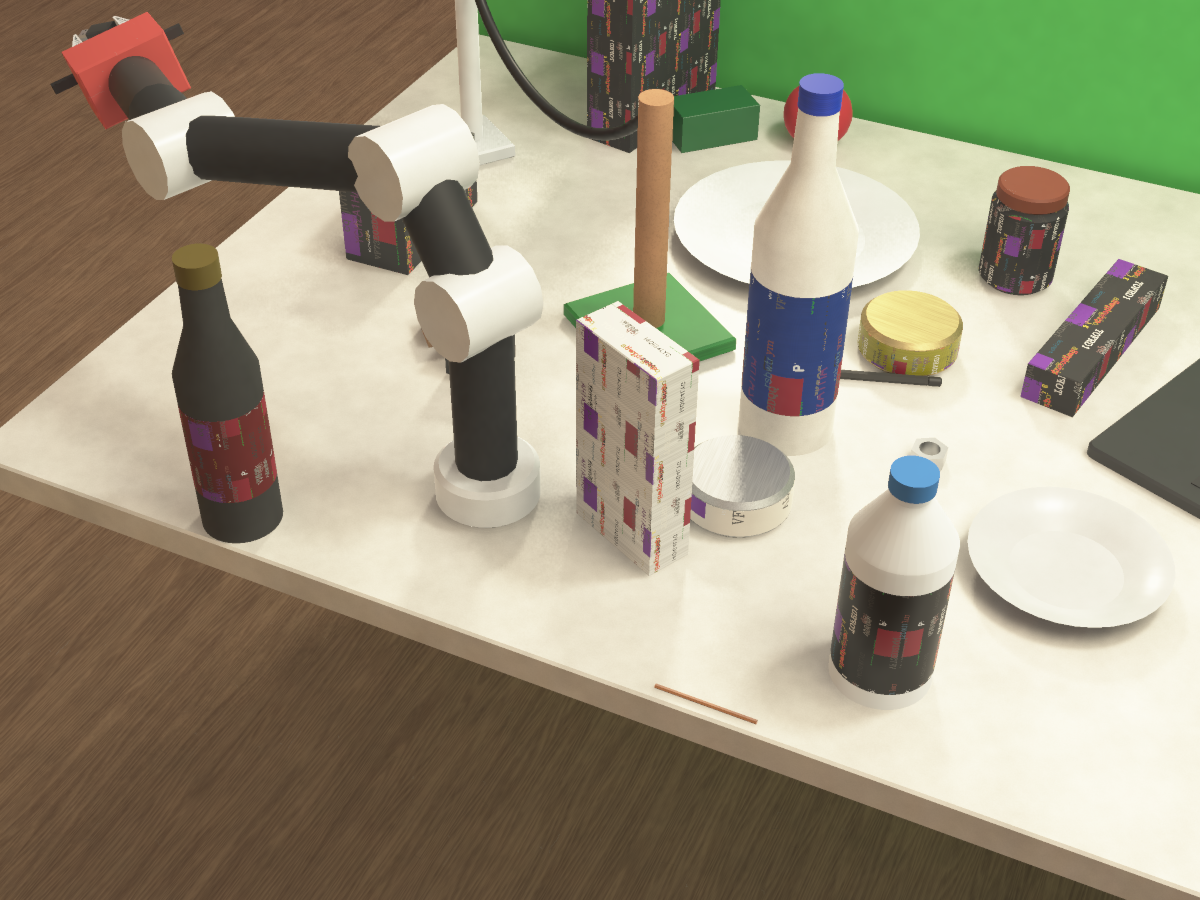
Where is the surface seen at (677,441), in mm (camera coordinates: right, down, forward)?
(53, -6, 1092)

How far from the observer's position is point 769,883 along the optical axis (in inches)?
72.59

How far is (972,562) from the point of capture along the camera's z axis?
117.1 centimetres

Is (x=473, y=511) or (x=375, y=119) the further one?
(x=375, y=119)

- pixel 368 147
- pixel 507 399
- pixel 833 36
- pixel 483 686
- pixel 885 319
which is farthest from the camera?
pixel 483 686

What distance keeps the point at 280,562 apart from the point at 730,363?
419 mm

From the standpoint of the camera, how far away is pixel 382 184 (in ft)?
3.506

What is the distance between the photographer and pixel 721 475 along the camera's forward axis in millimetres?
1190

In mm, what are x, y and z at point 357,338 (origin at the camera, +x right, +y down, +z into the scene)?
(-208, -96, 1377)

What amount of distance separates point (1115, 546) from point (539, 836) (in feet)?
3.045

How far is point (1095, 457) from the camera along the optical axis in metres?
1.255

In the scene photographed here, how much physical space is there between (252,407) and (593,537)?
0.868 feet

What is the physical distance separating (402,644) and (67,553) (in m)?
0.514

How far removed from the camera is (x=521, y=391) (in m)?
1.322

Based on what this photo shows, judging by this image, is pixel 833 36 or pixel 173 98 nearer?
pixel 173 98

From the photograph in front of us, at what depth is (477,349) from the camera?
108.8cm

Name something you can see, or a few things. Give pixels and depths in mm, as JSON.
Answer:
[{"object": "box", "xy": [635, 435], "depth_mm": 1092}, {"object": "pencil", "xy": [891, 378], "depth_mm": 1329}]

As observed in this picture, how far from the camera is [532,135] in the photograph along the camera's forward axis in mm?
1648
